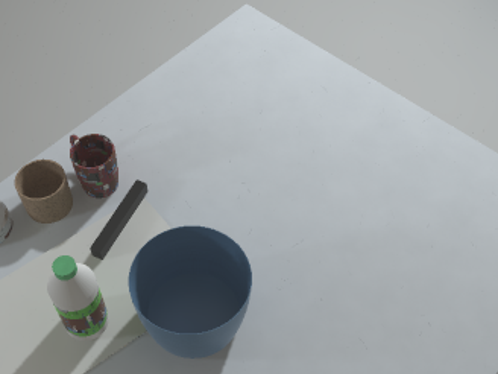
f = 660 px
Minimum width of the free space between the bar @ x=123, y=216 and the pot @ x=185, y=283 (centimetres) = 9.8
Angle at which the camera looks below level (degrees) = 53
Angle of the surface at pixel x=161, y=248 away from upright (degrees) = 4
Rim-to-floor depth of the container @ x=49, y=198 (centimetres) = 6.5
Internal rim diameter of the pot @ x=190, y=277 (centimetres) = 16.3
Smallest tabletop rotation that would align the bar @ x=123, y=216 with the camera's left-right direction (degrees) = 66
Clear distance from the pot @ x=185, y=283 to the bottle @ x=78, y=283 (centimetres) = 4.4
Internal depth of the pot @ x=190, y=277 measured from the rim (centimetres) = 11.1
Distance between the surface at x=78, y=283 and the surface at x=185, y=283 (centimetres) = 19.9
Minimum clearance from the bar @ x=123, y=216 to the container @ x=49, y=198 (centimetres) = 7.9
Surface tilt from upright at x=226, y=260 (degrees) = 7
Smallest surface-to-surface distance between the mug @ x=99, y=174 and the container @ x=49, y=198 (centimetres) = 1.6
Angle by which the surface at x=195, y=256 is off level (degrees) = 81
